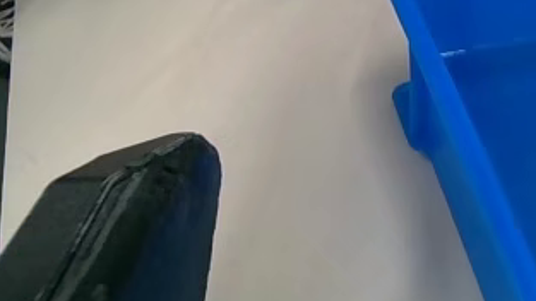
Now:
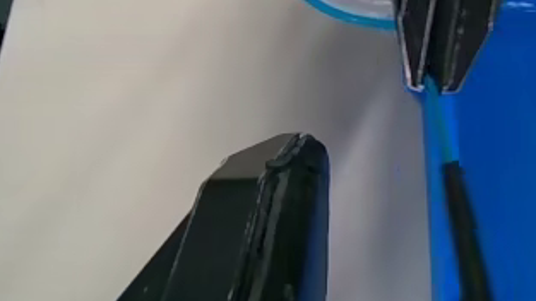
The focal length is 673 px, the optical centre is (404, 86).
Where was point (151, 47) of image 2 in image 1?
hidden
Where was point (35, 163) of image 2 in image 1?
out of view
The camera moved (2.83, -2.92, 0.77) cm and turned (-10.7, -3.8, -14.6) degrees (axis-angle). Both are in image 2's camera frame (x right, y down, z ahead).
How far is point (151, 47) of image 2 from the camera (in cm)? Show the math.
Same point in image 1: hidden, so can't triangulate
Estimated depth ≈ 32.7 cm
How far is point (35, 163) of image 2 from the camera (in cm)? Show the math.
Same point in image 1: out of view, so can't triangulate
Estimated depth ≈ 28.9 cm
